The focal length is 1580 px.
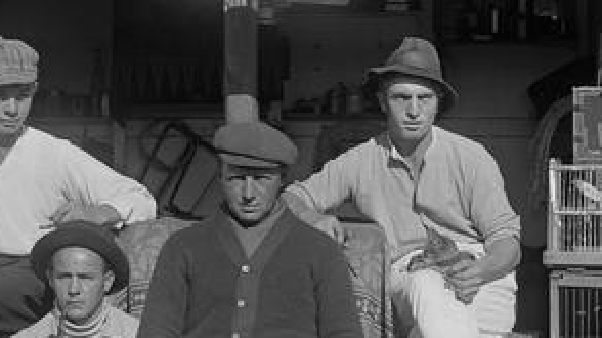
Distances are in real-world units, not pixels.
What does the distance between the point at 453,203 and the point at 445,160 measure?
0.18 m

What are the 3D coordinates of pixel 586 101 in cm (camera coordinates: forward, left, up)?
(672, -118, 28)

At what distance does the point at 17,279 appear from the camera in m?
6.30

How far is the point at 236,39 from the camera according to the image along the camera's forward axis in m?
6.64

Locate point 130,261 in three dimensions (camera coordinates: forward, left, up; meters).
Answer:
(6.52, 0.71, -0.38)

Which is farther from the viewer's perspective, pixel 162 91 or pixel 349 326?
pixel 162 91

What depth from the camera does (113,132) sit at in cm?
883

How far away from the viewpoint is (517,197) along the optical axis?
8949 millimetres

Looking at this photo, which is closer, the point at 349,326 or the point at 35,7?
the point at 349,326

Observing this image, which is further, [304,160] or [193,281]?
[304,160]

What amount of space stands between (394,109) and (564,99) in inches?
89.1

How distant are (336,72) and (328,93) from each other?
6.1 inches

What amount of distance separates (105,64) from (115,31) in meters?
0.19

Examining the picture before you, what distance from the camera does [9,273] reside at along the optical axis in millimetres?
6333

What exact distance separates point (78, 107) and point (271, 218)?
3.16 metres

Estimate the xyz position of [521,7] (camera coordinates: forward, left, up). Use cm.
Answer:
(883, -120, 88)

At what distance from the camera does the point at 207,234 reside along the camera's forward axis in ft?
19.3

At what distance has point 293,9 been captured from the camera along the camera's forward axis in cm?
892

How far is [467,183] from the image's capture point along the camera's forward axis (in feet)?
21.7

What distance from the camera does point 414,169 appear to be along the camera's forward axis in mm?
6705

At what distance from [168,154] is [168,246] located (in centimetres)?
308
